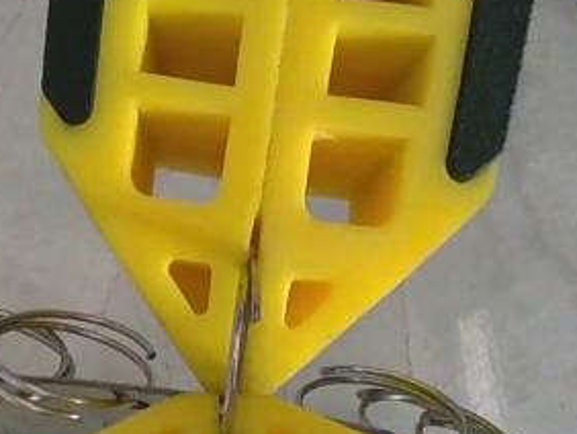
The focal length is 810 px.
- Measured from the camera, is the spot at 457,326 farther than the spot at 338,287? (yes/no)
- Yes.
- How far into the scene is the spot at 267,256, counting from the camera? Answer in a sentence.
- The camera is 8.9 centimetres from the spot at 267,256.
- What distance separates the spot at 453,242 from the camera? Tell me briefly.
- Around 27.6 centimetres.
- Ranking the spot at 170,349 and the spot at 436,82 by distance from the camera, which comes out farther? Answer in a sentence.
- The more distant is the spot at 170,349.
- For this image, determine the depth of the spot at 299,179. Tell me briefly.
- Close to 8.7 centimetres.
